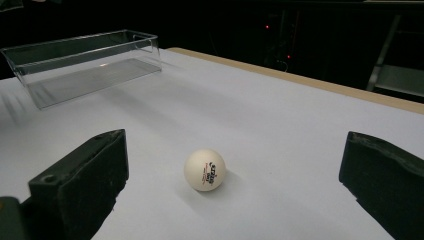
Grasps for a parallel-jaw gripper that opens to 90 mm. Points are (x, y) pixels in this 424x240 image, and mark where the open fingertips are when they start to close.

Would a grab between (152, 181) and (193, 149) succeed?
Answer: No

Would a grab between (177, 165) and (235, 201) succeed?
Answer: Yes

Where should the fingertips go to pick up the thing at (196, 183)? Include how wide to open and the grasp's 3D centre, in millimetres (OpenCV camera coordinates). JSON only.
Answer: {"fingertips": [[173, 183], [236, 177]], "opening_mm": 62, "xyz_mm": [-6, 59, 214]}

